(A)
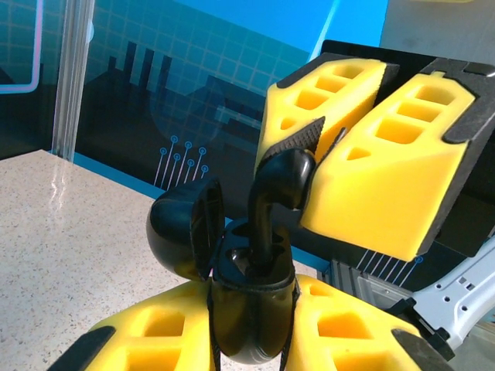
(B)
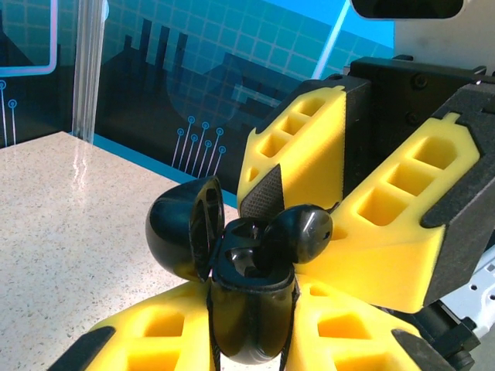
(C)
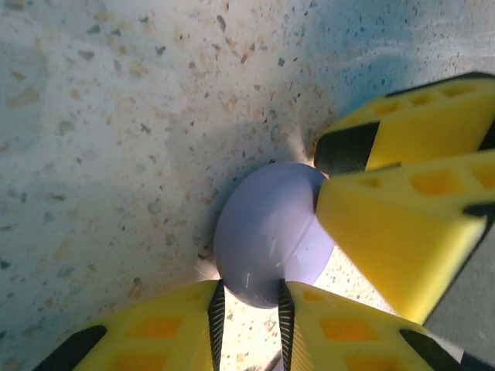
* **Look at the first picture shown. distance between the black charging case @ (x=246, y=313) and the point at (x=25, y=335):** 40.1 cm.
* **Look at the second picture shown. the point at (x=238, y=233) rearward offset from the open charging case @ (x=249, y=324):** 2.3 cm.
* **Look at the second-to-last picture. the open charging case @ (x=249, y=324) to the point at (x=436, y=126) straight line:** 7.7 cm.
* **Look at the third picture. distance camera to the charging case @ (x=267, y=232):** 8.7 cm.
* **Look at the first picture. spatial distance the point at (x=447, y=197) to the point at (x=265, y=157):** 4.6 cm.
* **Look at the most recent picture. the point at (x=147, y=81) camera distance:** 7.2 cm.
